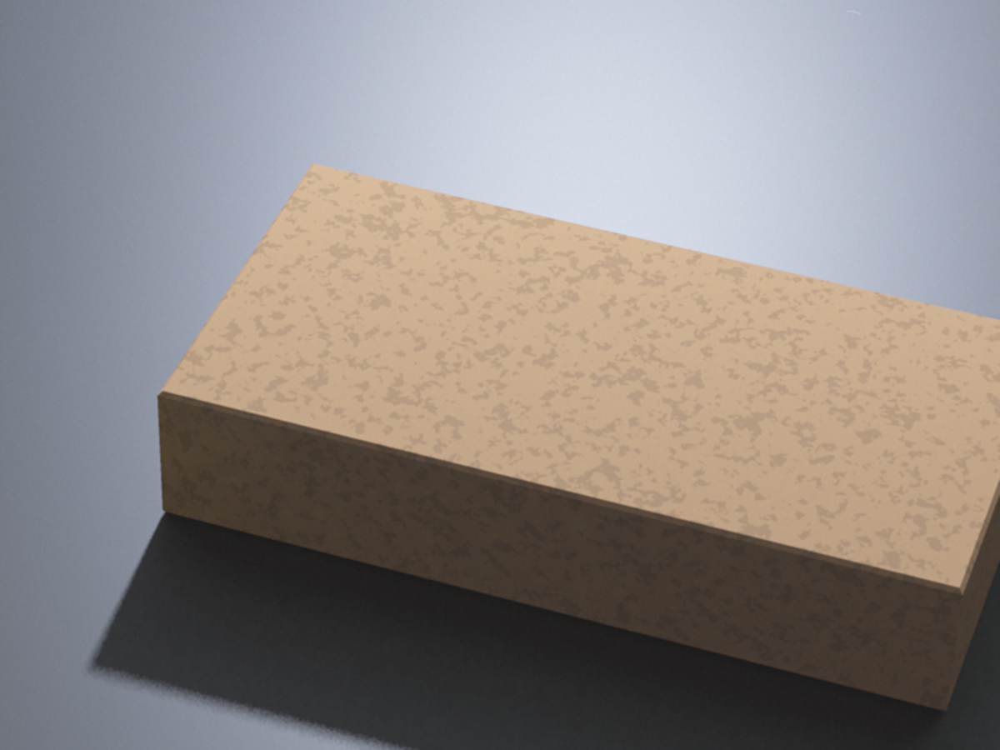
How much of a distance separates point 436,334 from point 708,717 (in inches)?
3.48

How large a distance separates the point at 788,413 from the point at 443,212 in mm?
85

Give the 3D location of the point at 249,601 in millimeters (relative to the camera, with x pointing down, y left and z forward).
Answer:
(40, 45, 637)

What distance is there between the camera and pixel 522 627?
634 mm

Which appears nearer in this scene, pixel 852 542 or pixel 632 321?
pixel 852 542

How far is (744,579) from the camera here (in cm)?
61.6

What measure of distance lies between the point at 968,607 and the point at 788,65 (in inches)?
7.48

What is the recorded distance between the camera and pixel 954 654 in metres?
0.611

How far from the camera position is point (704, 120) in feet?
2.477

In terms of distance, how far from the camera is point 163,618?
63.3cm

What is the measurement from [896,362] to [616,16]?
0.536ft

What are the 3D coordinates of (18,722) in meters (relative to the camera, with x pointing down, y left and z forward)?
(0.060, 0.082, 0.612)

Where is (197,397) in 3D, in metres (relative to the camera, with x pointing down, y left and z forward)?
(0.004, 0.054, 0.635)

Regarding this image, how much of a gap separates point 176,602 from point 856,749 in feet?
0.405

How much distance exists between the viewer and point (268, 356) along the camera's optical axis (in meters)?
0.645

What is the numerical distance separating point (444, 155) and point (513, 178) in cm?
1.6

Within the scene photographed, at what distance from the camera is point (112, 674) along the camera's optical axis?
2.040 ft

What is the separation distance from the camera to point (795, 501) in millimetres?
618

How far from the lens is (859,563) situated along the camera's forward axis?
606 millimetres

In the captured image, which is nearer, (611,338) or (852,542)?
(852,542)
